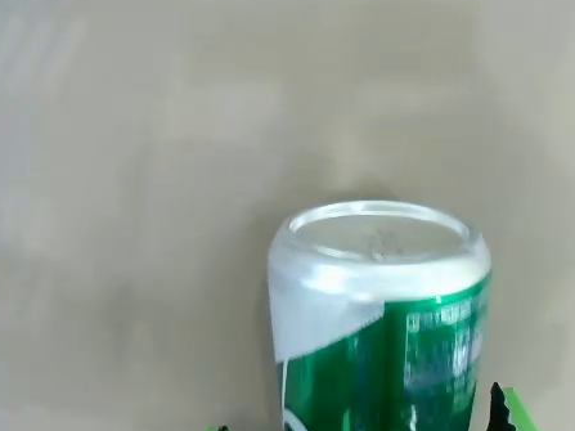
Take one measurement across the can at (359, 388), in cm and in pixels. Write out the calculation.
Physical size: about 4.5 cm
Edges: (279, 388), (474, 388)
Size in the image = 474 - 279 = 195 px
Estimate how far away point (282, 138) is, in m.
0.12
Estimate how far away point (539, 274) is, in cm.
14.3
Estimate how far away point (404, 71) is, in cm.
11.5
